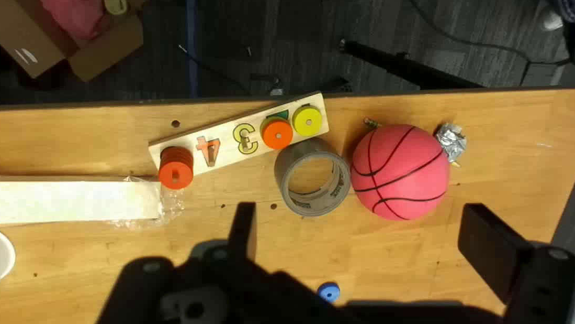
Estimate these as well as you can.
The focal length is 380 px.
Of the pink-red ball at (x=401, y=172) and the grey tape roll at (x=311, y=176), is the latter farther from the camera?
yes
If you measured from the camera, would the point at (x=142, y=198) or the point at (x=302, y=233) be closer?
Should be the point at (x=142, y=198).
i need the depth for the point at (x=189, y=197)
It's roughly 19.5 inches from the lens.
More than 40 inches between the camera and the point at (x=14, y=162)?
no
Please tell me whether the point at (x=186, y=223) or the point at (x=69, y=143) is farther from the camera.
I'd go with the point at (x=186, y=223).
